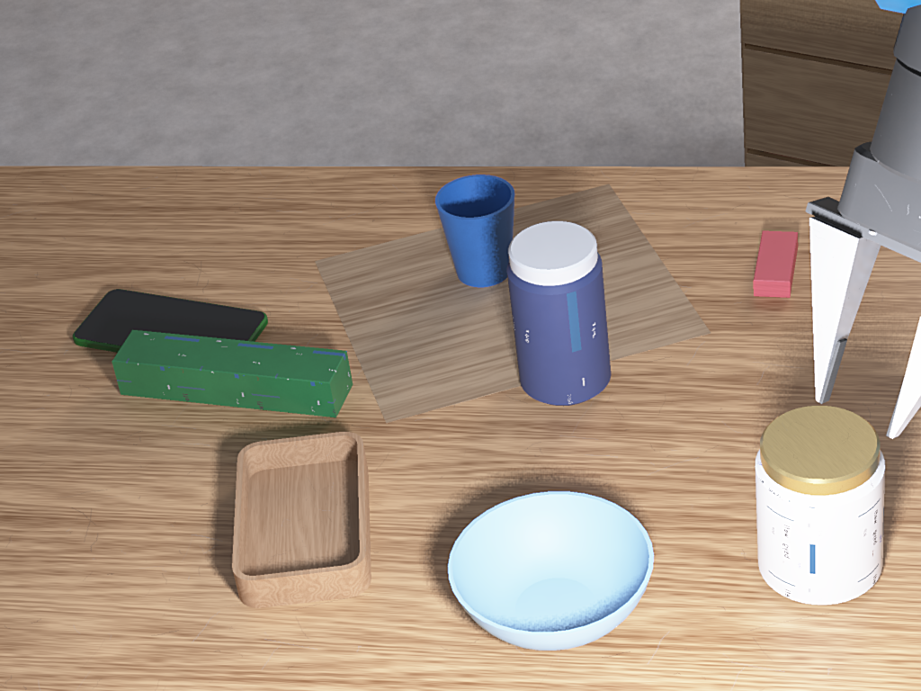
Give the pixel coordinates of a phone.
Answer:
[164,318]

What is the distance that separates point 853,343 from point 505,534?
36.0 centimetres

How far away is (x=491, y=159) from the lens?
330.8 cm

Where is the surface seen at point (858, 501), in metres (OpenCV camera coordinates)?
(0.265, 0.104, 1.390)

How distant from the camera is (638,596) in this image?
1.41 meters

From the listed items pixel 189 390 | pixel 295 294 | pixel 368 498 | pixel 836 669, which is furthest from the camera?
pixel 295 294

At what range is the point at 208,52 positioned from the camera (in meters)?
3.68

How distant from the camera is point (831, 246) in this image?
3.569ft

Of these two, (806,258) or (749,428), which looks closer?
(749,428)

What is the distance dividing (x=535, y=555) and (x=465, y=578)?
2.54 inches

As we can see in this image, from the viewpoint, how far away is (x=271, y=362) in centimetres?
167.6

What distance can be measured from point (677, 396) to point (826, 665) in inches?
12.05

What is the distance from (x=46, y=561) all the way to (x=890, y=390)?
2.169 ft

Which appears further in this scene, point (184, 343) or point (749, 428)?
point (184, 343)

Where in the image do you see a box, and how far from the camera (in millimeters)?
[234, 372], 1671 millimeters

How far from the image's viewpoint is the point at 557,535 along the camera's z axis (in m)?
1.50

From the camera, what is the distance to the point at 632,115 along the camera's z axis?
3.37 meters

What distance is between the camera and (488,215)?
5.690ft

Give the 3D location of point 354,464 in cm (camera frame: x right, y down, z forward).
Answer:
(-8.2, 9.2, 161.8)
